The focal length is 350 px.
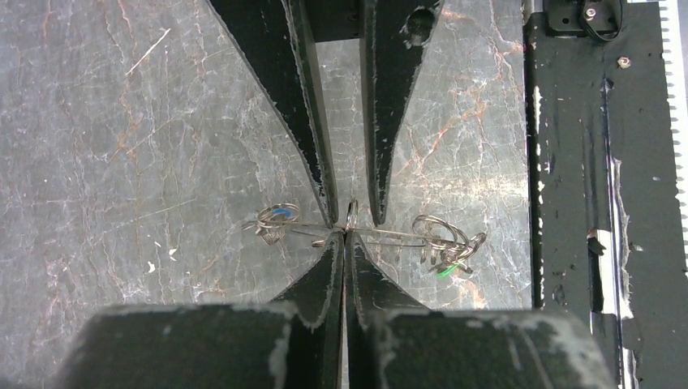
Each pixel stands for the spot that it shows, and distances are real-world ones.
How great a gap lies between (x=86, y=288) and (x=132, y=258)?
0.178 ft

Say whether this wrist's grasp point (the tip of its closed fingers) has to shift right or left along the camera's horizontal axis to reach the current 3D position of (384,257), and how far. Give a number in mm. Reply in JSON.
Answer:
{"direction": "right", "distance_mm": 33}

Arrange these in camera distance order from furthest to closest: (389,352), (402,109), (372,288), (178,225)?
(178,225), (402,109), (372,288), (389,352)

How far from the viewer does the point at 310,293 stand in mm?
83

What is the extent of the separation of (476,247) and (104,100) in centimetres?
40.8

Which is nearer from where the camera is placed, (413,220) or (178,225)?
(413,220)

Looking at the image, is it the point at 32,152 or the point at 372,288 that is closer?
the point at 372,288

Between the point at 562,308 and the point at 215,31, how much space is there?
1.408 ft

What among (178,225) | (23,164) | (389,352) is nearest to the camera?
(389,352)

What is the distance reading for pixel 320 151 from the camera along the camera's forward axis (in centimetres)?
11.6

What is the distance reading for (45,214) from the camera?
14.04 inches

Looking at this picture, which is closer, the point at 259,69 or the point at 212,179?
the point at 259,69

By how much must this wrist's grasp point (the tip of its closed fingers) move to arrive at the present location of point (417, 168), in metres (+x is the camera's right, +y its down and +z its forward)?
(0.065, -0.043, 0.176)

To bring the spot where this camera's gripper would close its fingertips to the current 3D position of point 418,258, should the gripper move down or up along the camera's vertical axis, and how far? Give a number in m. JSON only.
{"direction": "down", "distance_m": 0.037}

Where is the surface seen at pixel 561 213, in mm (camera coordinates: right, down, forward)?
(185, 16, 306)

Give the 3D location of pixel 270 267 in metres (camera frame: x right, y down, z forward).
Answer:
(-0.073, 0.067, 0.324)

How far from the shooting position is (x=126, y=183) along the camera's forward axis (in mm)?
353

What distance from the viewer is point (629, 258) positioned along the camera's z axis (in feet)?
0.956

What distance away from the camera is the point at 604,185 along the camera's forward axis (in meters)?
0.305

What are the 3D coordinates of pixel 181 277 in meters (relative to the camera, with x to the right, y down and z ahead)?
(-0.159, 0.078, 0.331)

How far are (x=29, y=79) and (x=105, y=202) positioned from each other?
0.580 feet

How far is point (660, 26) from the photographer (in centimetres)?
32.2

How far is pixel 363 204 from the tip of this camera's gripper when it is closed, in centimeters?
17.7

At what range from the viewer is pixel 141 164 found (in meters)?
0.355

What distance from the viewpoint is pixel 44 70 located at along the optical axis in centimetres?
38.7

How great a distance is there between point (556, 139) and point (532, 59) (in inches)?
3.22

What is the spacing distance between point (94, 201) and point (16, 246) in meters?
0.092
